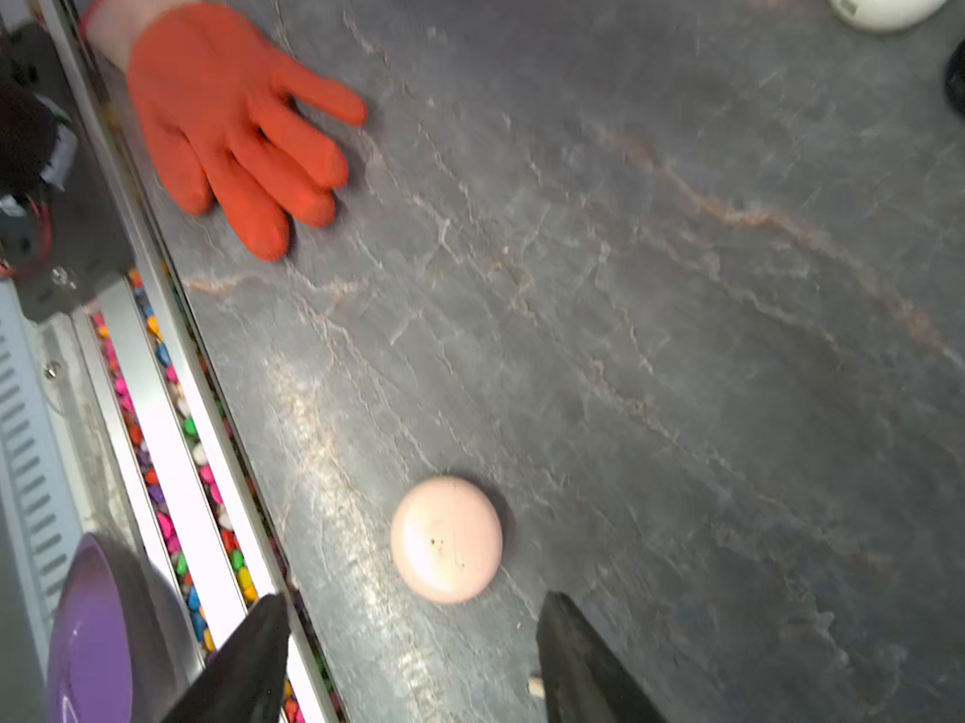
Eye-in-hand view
> Horizontally in the photo, is the path from the orange glove to the pink case at <445, 538> to the right or to the left?
right
> Relative to the photo, should the orange glove be pushed down or up so it arrives at the pink case at <445, 538>?
down
